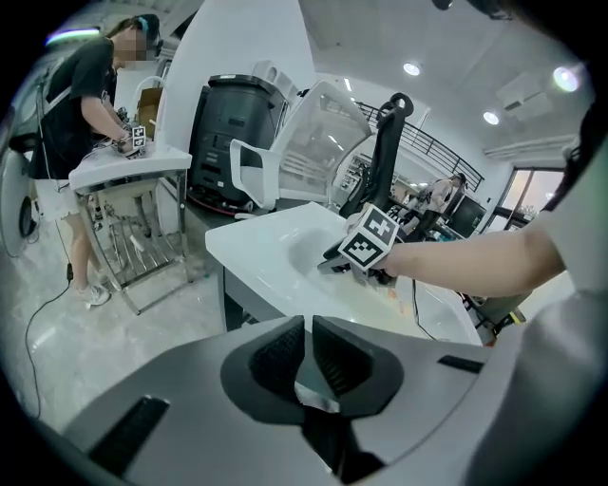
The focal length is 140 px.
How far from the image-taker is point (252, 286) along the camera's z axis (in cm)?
17.1

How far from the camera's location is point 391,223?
219mm

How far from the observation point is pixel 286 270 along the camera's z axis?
0.658ft

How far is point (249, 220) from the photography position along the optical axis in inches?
10.16

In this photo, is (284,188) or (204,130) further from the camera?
(204,130)

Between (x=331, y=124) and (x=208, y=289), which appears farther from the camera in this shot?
(x=208, y=289)

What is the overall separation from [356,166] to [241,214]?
5.51m

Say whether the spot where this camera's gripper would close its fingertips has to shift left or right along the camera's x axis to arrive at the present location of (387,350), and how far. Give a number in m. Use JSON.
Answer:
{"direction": "right", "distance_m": 0.028}

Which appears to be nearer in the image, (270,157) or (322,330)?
(322,330)

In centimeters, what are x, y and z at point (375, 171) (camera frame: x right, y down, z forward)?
(38.5, -42.1, 71.1)

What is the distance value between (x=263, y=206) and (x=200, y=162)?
855mm

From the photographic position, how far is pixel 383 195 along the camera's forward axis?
616 millimetres

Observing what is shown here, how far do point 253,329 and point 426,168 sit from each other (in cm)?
645.9

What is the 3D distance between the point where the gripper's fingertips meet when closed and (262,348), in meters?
0.06

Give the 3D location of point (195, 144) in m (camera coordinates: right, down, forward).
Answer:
(-0.868, -0.788, 0.809)

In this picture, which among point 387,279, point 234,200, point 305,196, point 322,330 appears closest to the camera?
point 322,330

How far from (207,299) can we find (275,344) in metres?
0.98

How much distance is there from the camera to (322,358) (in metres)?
0.09

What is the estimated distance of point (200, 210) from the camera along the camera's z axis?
968 millimetres

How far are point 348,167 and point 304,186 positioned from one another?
550.3 cm

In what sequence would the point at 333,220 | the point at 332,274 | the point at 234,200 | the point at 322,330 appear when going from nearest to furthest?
1. the point at 322,330
2. the point at 332,274
3. the point at 333,220
4. the point at 234,200

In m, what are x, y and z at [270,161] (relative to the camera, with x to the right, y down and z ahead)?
(-0.147, -0.337, 0.516)

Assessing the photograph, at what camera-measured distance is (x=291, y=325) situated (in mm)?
88

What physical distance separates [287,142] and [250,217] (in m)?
0.61

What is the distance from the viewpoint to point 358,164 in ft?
16.35

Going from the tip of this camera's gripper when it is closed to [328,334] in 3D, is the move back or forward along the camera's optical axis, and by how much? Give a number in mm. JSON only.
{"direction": "back", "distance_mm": 27}

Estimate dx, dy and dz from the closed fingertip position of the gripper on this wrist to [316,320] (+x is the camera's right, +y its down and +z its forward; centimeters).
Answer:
(-0.1, 0.0, -1.3)
